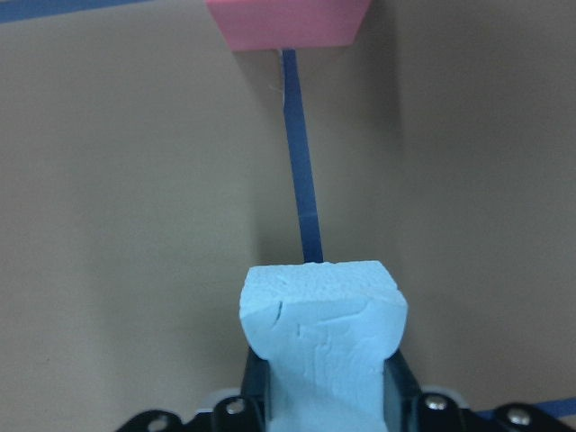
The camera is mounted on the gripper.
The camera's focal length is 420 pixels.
- does the spot at pixel (163, 54) exceed 10 cm in distance from the camera
- yep
- does the spot at pixel (452, 142) exceed 10 cm in distance from the camera
- yep
- does the spot at pixel (553, 382) exceed 10 cm in distance from the camera
- yep
